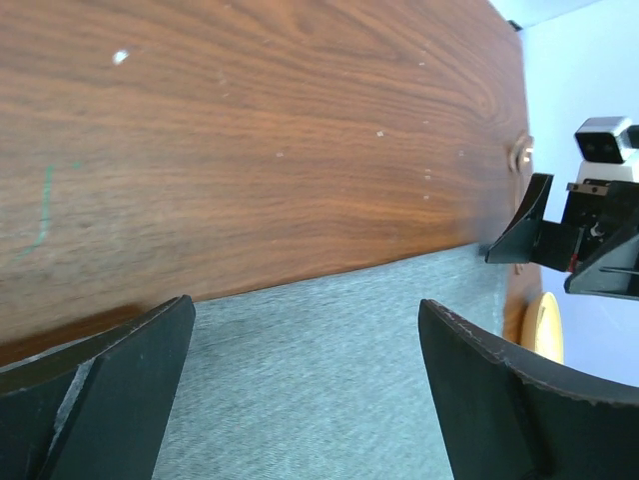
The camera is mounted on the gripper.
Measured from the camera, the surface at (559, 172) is 0.718 m away.
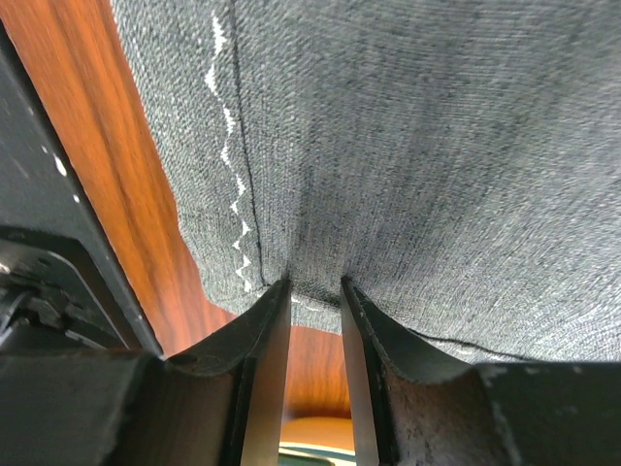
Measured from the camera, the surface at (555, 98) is 0.077 m away.
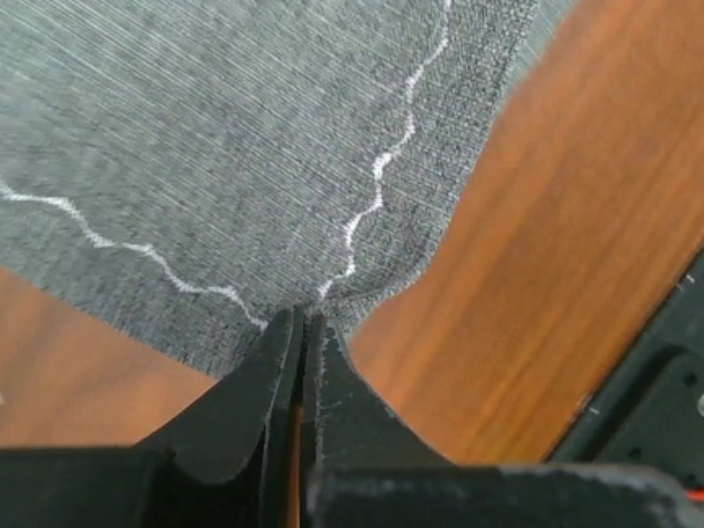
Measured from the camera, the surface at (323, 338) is 0.124 m away.
